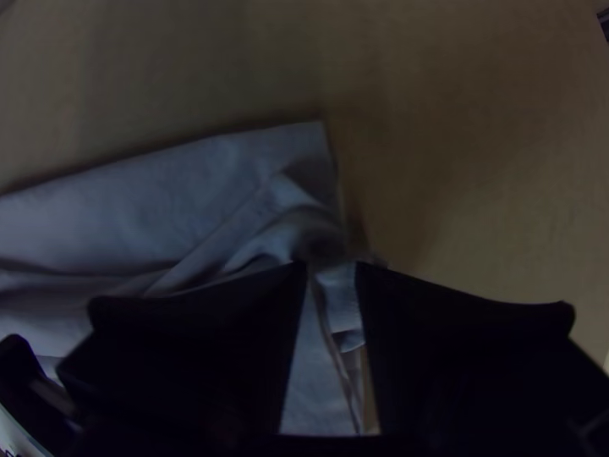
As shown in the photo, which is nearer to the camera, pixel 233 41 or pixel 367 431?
pixel 233 41

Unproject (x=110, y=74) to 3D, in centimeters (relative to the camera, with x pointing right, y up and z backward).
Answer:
(-10.9, 7.8, -11.6)

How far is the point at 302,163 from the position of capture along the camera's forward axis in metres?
0.112

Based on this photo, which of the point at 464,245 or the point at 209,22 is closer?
the point at 209,22

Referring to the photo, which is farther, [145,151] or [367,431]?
[367,431]

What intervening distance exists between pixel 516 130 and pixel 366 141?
0.099 meters

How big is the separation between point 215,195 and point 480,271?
14.4cm

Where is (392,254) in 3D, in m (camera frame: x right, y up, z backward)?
(0.043, -0.013, -0.139)

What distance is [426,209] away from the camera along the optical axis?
136 mm

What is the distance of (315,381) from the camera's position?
12.5 centimetres

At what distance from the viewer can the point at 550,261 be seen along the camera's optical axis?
0.148 m

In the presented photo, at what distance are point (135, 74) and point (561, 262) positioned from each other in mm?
297

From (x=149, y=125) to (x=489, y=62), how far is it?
0.633 ft

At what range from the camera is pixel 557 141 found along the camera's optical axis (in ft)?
0.445

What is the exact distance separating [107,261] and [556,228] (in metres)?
0.272

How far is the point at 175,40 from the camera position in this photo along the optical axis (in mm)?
116

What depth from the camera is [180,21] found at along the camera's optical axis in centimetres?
11.4

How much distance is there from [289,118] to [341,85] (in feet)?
0.097

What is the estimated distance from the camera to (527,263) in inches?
5.77

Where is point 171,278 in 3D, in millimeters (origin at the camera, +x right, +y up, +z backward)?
(-57, -23, -115)

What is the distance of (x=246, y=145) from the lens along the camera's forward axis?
107mm
